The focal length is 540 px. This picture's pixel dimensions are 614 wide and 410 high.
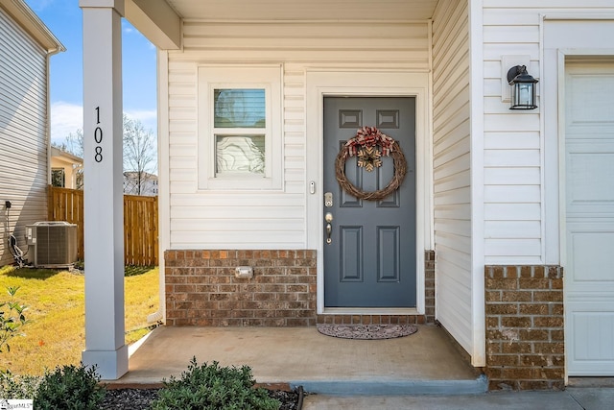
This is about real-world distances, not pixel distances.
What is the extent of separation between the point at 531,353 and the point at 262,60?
325 cm

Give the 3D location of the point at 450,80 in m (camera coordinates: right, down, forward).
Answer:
(1.09, -0.95, 4.08)

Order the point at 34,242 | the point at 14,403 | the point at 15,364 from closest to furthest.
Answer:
the point at 14,403
the point at 15,364
the point at 34,242

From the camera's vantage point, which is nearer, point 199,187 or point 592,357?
point 592,357

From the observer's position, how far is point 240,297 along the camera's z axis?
484 cm

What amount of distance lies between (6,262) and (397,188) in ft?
27.9

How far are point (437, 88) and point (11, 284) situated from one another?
282 inches

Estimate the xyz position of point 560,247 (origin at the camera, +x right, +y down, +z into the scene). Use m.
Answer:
(1.58, 0.26, 3.34)

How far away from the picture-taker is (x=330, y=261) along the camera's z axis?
494cm

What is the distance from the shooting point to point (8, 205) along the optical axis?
1024 centimetres

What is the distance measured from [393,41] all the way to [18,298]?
6.03 meters

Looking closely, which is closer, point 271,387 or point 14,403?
point 14,403

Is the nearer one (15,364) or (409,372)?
(409,372)

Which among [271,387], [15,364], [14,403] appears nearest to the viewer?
[14,403]

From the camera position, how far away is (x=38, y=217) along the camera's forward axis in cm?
1153

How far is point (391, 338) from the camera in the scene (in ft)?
14.3

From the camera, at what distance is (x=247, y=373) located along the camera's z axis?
2797 mm

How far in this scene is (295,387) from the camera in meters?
3.37

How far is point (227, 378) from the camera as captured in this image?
2.70 meters

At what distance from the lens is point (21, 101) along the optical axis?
36.8ft

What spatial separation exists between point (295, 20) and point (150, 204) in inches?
239

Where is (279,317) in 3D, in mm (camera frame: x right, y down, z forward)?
(-247, 1013, 4840)

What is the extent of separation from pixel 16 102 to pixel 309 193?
8.79 meters
